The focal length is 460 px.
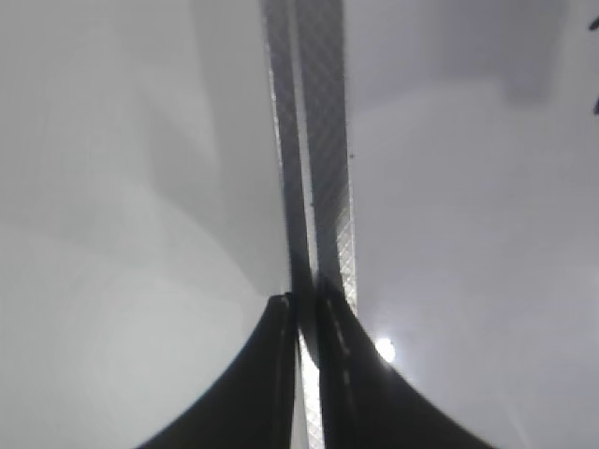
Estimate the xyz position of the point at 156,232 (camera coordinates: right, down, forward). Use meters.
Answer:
(-0.041, 0.007, 0.133)

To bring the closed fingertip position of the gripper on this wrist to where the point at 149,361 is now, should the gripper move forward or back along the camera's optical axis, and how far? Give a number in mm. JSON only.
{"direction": "forward", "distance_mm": 32}

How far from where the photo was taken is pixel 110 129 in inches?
4.69

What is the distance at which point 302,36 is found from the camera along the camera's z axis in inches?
3.84

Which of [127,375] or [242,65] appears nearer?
[242,65]

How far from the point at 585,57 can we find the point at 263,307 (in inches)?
4.28

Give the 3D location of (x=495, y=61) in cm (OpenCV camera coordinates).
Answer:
(4.5, -3.4, 10.7)

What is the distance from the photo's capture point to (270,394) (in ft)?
0.244

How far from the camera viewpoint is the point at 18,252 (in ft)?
0.430

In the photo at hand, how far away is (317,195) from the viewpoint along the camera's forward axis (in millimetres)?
110

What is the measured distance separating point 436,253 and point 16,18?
0.395 feet

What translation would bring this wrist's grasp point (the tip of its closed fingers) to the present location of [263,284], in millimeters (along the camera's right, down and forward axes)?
(-14, -12, 23)

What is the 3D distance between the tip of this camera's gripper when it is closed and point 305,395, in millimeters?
27

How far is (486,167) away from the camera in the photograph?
4.61 inches

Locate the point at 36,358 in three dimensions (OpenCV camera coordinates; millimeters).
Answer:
(-84, 48, 148)

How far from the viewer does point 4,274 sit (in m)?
0.133

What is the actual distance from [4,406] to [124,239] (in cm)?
7.4

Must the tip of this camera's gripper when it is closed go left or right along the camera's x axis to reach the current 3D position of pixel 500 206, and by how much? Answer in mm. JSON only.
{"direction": "right", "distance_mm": 50}

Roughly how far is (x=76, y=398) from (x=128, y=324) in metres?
0.036

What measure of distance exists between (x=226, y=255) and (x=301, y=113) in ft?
0.179

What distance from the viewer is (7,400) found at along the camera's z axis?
0.494ft

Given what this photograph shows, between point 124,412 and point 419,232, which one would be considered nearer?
point 419,232

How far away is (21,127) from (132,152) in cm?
2.7

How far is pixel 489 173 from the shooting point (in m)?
0.118

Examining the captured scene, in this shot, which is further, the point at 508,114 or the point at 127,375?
the point at 127,375
